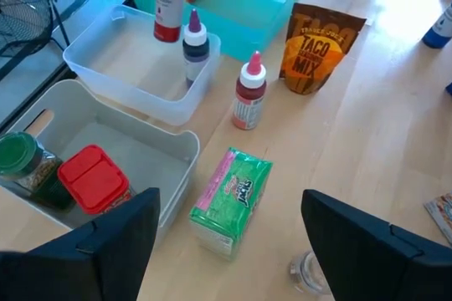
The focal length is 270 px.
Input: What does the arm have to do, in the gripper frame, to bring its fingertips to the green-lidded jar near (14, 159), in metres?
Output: Left 0.177 metres; down 0.030 metres; forward 0.121 metres.
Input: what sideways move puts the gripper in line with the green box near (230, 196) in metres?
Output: Right 0.009 metres.
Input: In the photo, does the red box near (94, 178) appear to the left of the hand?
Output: Yes.
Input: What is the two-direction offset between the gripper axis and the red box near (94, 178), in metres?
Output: Left 0.114 metres; down 0.053 metres.
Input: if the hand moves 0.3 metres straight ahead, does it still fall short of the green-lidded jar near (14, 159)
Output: No.
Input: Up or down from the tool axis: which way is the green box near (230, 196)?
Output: Down.
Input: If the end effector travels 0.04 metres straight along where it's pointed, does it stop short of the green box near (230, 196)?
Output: Yes.
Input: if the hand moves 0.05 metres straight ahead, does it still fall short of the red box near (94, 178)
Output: Yes.
